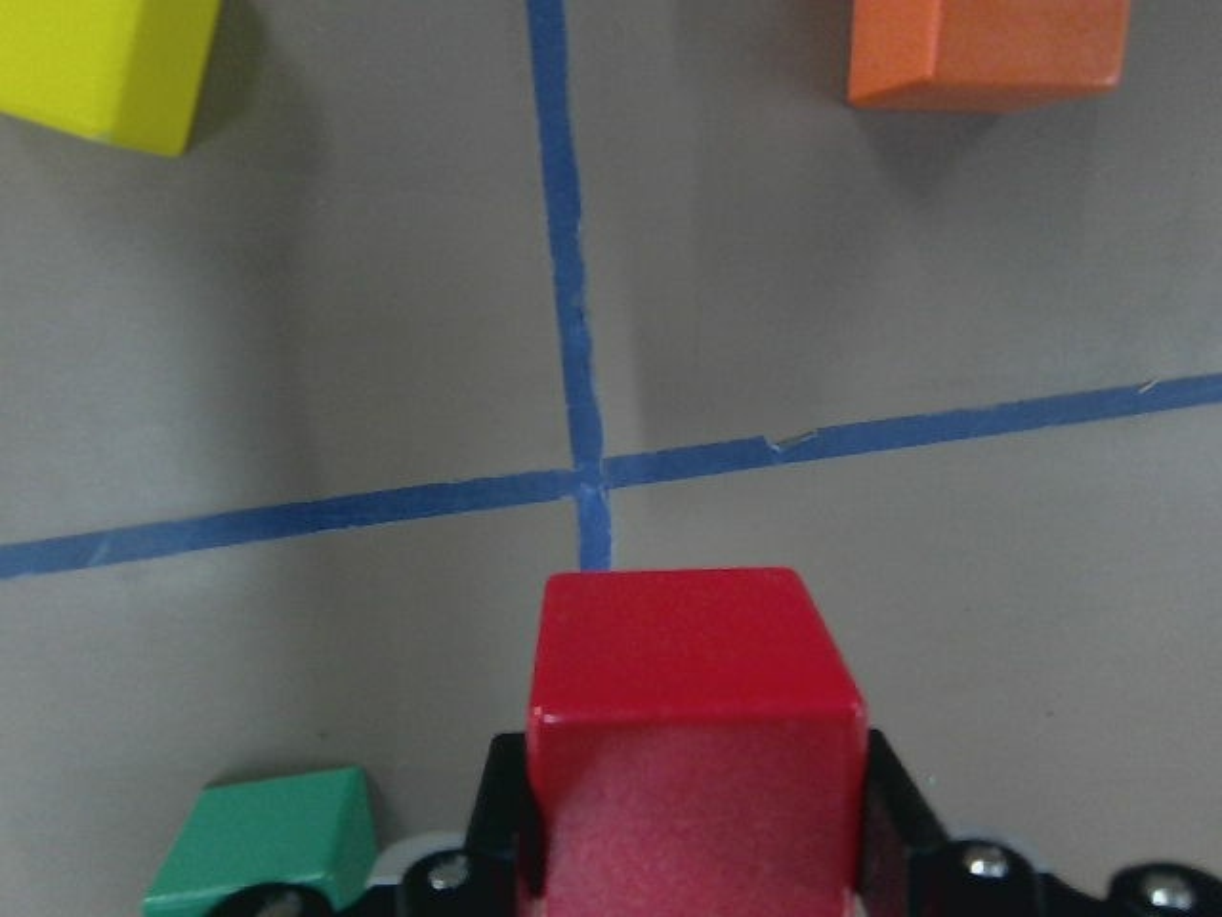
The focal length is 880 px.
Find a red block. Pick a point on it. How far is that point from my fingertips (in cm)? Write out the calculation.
Where the fingertips would meet: at (684, 778), depth ≈ 16.0 cm
Red block: at (697, 730), depth ≈ 13.5 cm
Ahead = object depth - fingertip depth = 13.5 - 16.0 = -2.5 cm
Right of the fingertips ≈ 0.0 cm
Down from the fingertips ≈ -1.7 cm
Distance = √(ahead² + right² + down²) = √((-2.5)² + 0.0² + (-1.7)²) = 3.0 cm
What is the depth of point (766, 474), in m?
0.27
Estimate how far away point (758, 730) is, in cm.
13.4
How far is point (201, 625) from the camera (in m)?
0.26
